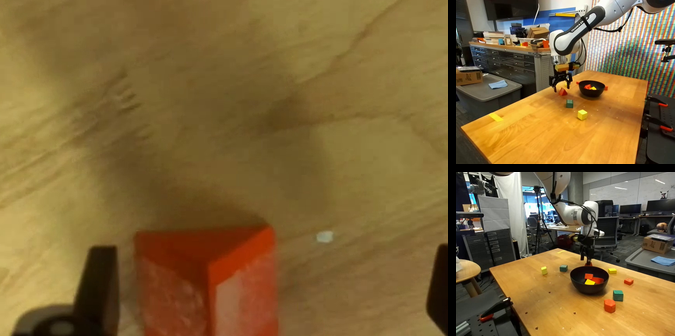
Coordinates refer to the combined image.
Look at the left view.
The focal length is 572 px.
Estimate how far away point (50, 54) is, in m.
0.185
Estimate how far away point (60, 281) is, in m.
0.203
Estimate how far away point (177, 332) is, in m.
0.183
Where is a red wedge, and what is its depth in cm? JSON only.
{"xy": [209, 300], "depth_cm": 16.6}
